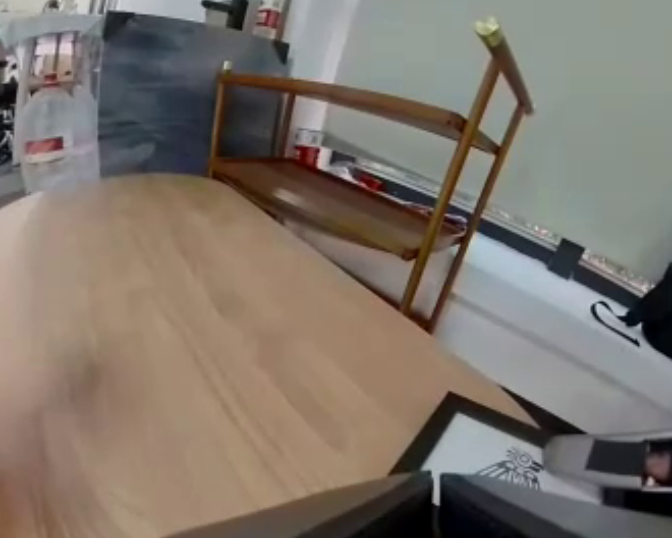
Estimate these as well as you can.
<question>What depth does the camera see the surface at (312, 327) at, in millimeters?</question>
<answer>approximately 320 mm</answer>
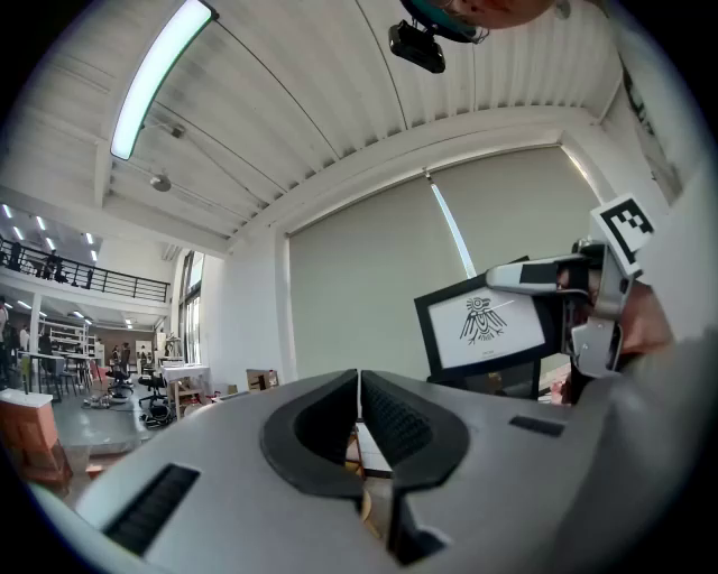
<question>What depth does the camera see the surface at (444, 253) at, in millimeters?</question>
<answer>approximately 1333 mm</answer>
